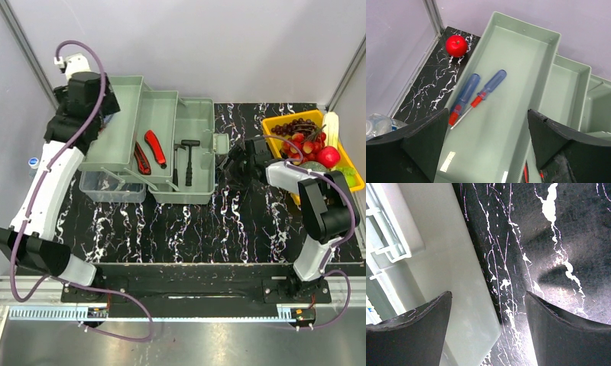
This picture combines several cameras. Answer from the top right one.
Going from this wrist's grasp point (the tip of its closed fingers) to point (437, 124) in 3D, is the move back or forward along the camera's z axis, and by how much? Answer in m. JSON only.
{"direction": "back", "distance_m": 0.032}

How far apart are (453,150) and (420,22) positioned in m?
0.452

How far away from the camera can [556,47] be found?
1.079 feet

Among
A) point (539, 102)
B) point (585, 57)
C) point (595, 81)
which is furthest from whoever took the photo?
point (585, 57)

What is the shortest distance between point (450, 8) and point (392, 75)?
304 millimetres

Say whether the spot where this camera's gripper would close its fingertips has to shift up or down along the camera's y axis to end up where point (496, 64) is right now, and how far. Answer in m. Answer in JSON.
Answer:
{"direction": "up", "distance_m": 0.086}

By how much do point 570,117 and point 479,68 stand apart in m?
0.267

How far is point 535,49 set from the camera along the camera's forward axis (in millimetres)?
372

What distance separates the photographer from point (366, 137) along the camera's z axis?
298 mm

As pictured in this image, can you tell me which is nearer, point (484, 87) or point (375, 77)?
point (484, 87)

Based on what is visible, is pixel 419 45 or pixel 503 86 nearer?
pixel 503 86

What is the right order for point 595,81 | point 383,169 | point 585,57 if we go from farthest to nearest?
1. point 585,57
2. point 595,81
3. point 383,169

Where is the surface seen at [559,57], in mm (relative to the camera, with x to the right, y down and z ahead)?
(194, -98, 409)

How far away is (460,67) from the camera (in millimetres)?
558

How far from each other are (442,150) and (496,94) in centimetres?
15.5

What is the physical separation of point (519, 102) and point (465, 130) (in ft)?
0.420

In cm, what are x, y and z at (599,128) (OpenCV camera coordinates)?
(35.5, 11.4, 47.7)

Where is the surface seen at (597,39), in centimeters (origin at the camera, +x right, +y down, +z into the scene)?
(32.1, -15.9, 43.8)

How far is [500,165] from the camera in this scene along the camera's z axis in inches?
10.99

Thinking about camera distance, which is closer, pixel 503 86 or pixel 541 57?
pixel 503 86

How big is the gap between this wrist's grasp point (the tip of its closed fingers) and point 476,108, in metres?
0.165

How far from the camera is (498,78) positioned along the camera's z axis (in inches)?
12.93

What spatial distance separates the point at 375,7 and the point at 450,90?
0.293 meters

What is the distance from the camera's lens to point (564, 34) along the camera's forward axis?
0.460 meters

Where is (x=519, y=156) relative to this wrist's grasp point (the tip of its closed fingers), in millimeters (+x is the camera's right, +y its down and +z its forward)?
(60, 100, 128)

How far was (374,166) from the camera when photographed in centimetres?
5.7

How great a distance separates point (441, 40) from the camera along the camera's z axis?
59.3cm
